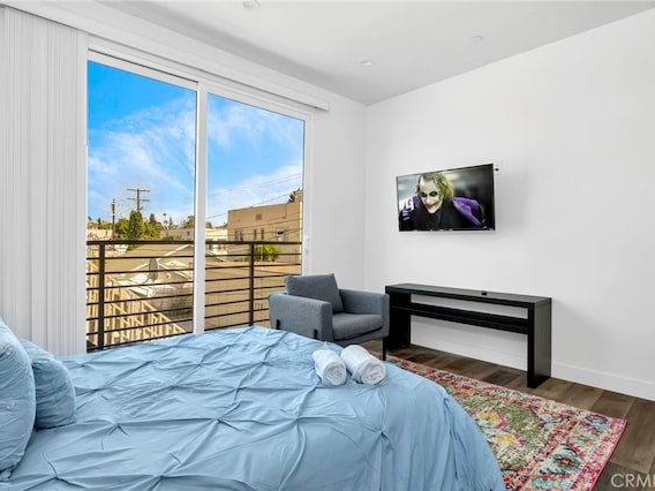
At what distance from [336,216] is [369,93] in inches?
58.7

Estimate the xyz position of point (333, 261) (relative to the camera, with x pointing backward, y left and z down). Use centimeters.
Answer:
(-462, -7, 19)

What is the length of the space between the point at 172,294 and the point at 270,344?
6.34 feet

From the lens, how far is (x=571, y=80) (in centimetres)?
329

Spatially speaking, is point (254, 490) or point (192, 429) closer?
point (254, 490)

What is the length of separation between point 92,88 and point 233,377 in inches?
102

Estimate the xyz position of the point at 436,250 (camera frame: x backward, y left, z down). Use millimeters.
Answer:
(-4246, -1192, 57)

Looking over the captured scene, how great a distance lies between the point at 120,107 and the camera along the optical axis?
338 cm

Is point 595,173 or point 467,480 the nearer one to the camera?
point 467,480

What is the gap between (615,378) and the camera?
3055 millimetres

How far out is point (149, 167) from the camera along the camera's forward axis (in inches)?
139

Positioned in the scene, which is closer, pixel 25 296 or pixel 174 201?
pixel 25 296

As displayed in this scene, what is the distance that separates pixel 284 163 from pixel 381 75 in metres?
1.39

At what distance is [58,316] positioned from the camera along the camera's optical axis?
263 cm

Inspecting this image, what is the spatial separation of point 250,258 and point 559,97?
11.0 feet

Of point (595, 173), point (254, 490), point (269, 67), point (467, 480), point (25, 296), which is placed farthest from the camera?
point (269, 67)

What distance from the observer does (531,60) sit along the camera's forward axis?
3.52 meters

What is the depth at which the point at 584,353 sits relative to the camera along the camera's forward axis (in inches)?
127

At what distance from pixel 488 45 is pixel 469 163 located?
107 cm

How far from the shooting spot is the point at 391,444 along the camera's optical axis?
4.47 feet

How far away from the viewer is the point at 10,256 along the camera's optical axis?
8.05 ft

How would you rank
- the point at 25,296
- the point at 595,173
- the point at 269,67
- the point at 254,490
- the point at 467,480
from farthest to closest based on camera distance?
the point at 269,67 > the point at 595,173 > the point at 25,296 > the point at 467,480 > the point at 254,490

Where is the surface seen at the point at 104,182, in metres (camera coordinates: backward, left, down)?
(-3.23, 1.87, -0.53)
